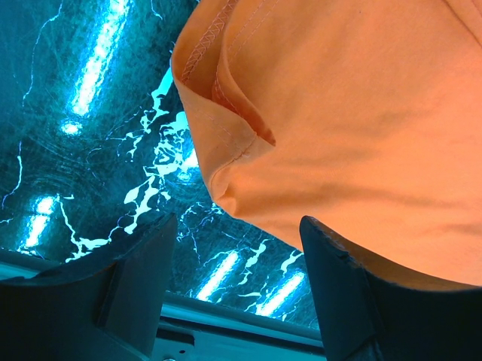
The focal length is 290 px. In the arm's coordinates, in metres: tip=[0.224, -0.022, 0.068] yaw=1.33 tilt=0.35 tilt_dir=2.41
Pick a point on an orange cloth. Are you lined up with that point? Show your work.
Orange cloth: pixel (334, 110)
Where the gripper would land: (229, 184)
Offset right in the image ≈ 0.070 m
Offset up in the image ≈ 0.036 m
Image right, in the arm's axes = (cos(yaw), sin(yaw)) = (cos(1.33), sin(1.33)) = (0.238, 0.971)
Image up, in the arm's axes = (-sin(yaw), cos(yaw)) = (-0.971, 0.238)
Move = offset right × image right + offset up × image up = 0.070 × (0.238, 0.971) + 0.036 × (-0.971, 0.238) = (-0.018, 0.077) m
Target = tip + move = (0.224, -0.022) + (-0.018, 0.077) = (0.206, 0.055) m
Length of the move = √((-0.018)² + 0.077²) = 0.079 m
Lined up (within 0.02 m)? 0.079 ≥ 0.02, so no
